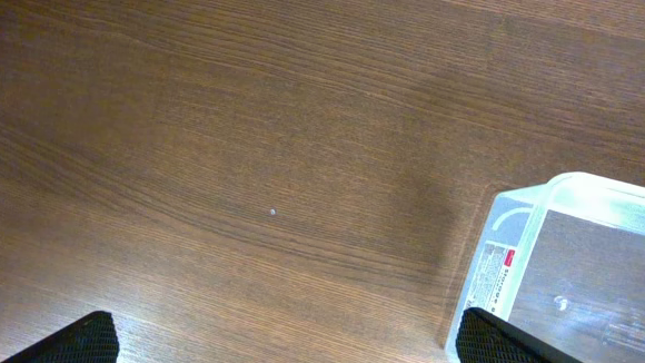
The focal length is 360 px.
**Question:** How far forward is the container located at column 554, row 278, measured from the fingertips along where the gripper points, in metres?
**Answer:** 0.19 metres

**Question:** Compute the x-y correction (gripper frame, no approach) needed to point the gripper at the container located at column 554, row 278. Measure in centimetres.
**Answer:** right: 24 centimetres, down: 13 centimetres

